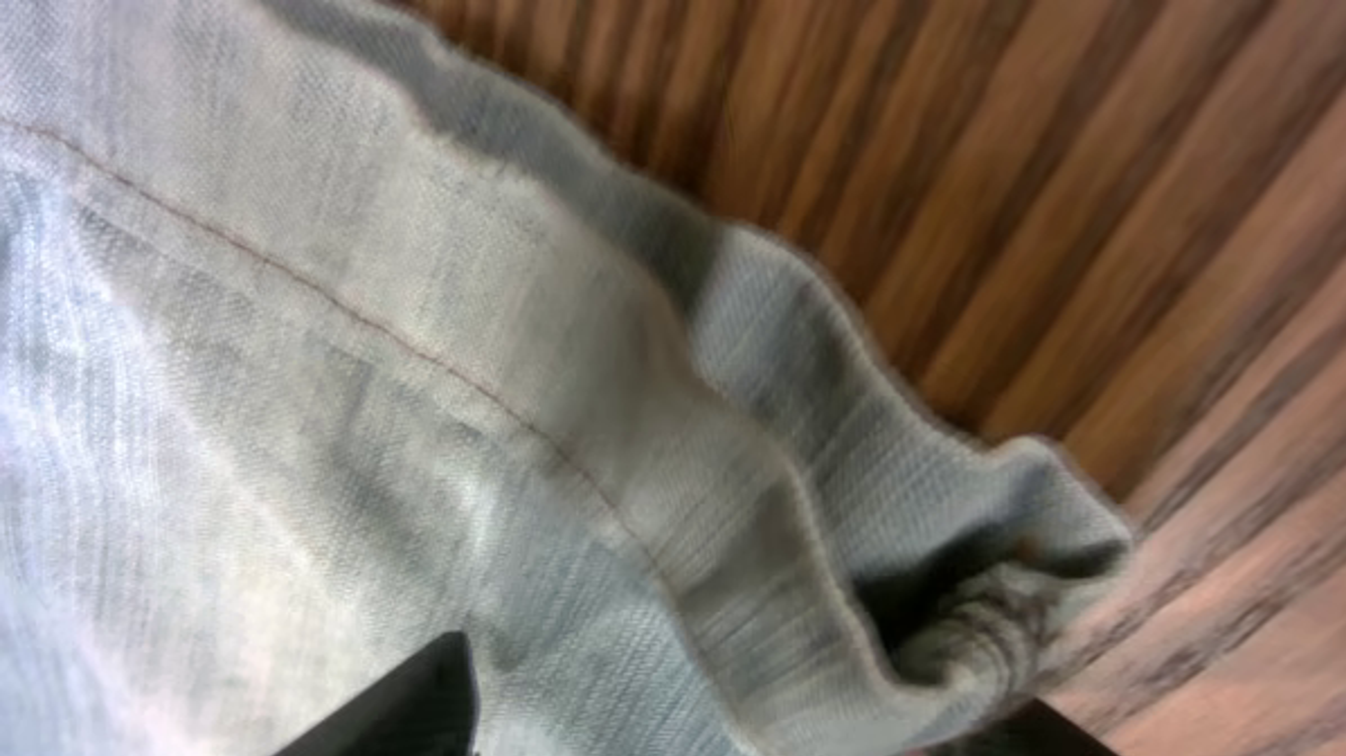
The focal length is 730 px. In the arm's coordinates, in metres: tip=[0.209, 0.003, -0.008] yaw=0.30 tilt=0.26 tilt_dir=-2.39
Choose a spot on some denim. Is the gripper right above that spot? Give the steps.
Denim: pixel (428, 392)
Going straight down, the gripper lands at: (711, 670)
Offset right in the picture ≈ -0.038 m
Offset up in the picture ≈ 0.033 m
Picture right, in the arm's axes = (cos(yaw), sin(yaw)) = (cos(0.30), sin(0.30)) = (0.955, 0.296)
Picture up, in the arm's axes = (-sin(yaw), cos(yaw)) = (-0.296, 0.955)
Move = offset right × picture right + offset up × picture up = -0.038 × (0.955, 0.296) + 0.033 × (-0.296, 0.955) = (-0.046, 0.020) m
New position = tip + move = (0.209, 0.003) + (-0.046, 0.020) = (0.163, 0.023) m
Distance to move = √((-0.046)² + 0.020²) = 0.050 m
Lined up (within 0.02 m)? 0.050 ≥ 0.02, so no
